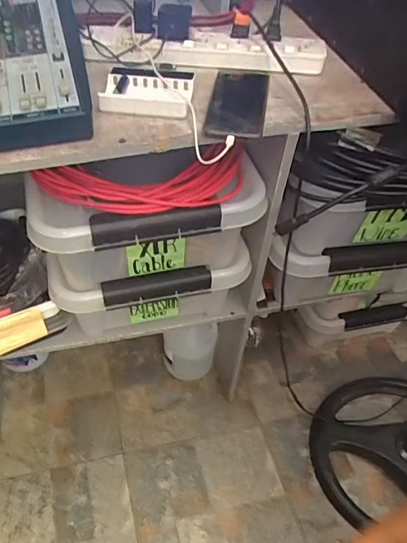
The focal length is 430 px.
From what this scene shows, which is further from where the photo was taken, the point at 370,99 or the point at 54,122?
the point at 370,99

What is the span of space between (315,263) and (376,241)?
0.134 metres

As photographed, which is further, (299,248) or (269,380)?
(269,380)

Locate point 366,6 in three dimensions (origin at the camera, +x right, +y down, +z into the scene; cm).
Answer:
(22.6, -36.7, 70.0)

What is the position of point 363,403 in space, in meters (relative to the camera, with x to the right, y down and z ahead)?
(0.483, 0.414, 1.315)

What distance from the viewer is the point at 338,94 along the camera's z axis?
0.715 m

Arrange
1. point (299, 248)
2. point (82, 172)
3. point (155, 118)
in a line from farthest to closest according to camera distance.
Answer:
point (299, 248) → point (82, 172) → point (155, 118)

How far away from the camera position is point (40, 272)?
816mm

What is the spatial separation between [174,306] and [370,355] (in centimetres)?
86.0

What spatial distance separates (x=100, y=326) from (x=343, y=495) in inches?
31.40

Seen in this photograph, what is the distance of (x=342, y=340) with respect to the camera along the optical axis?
4.850ft

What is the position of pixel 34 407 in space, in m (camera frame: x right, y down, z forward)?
(-0.510, 0.414, 1.188)

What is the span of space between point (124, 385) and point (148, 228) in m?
0.825

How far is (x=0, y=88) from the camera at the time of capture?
56.7 cm

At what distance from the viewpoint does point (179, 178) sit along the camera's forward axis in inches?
28.86

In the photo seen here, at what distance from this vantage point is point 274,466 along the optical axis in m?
1.155

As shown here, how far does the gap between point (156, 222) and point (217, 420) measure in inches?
31.00

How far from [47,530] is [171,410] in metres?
0.469

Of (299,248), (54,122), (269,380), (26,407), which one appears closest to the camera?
(54,122)

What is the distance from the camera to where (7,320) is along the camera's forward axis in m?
0.753

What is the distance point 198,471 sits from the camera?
1.123 meters

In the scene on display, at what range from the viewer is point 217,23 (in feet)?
2.741

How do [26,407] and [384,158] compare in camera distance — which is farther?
[26,407]
